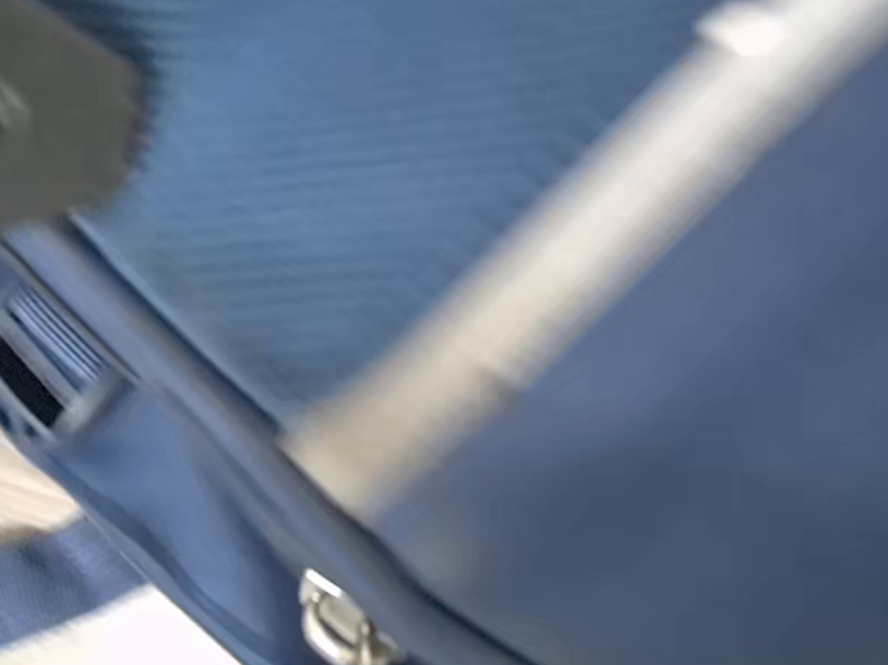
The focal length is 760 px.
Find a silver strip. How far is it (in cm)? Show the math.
Position in the image: (786, 39)
Edge pixels: (725, 7), (816, 103)
Size in the image = sqrt((816 - 725)^2 + (103 - 7)^2) = 132 px
Real size: about 1.3 cm
Depth = focal length * real size / size in the image = 760 * 1.3 / 132 = 7.5 cm
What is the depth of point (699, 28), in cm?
7.6
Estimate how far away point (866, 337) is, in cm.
7.5
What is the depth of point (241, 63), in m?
0.080
